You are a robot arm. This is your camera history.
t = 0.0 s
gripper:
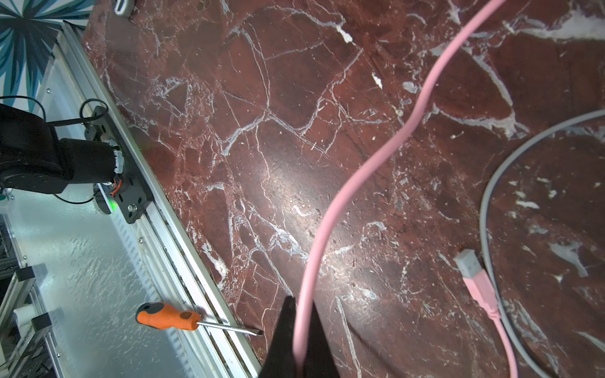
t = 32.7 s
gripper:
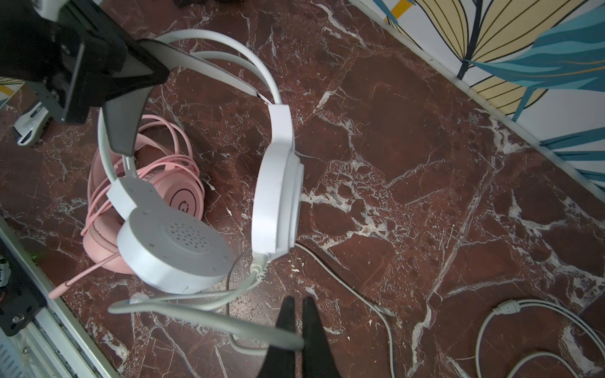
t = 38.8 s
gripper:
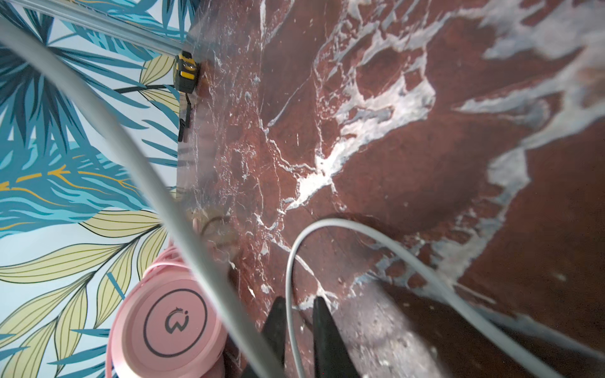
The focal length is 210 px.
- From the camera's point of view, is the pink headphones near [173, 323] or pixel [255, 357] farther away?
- It's the pink headphones near [173, 323].
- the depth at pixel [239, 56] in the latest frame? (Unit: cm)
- The camera is 24.4cm from pixel [239, 56] in the latest frame.
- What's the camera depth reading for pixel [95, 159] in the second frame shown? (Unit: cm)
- Roughly 33.9cm from the viewpoint.
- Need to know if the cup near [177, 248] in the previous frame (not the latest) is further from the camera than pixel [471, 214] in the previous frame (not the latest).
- no
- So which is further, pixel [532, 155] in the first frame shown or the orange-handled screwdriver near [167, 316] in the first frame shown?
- The orange-handled screwdriver near [167, 316] in the first frame shown is deeper.
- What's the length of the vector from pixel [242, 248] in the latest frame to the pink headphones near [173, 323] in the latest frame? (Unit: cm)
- About 8.6cm, straight-line.
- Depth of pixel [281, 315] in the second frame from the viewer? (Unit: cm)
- That's 8.1cm.
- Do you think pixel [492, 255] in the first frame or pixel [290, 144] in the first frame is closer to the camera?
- Pixel [492, 255] in the first frame is nearer the lens.
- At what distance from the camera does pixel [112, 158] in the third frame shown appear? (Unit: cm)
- 54.7cm from the camera.
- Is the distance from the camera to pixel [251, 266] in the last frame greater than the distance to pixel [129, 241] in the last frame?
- no
